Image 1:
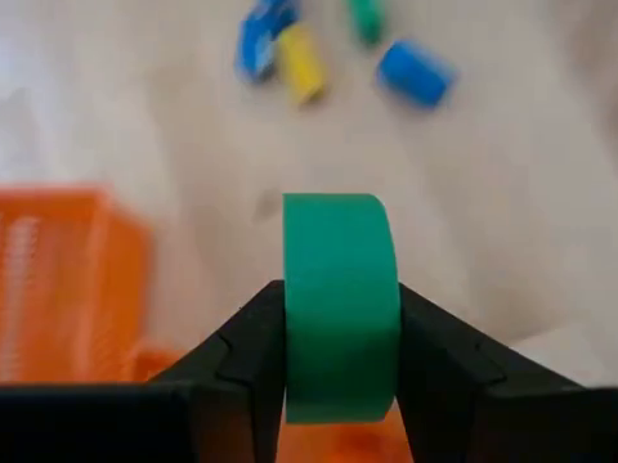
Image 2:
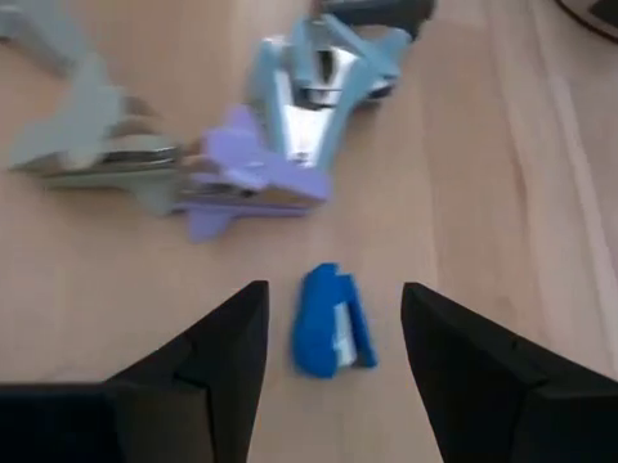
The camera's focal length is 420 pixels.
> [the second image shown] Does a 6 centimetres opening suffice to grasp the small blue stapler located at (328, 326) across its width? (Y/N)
Y
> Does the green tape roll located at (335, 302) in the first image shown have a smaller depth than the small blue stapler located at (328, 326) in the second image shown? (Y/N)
Y
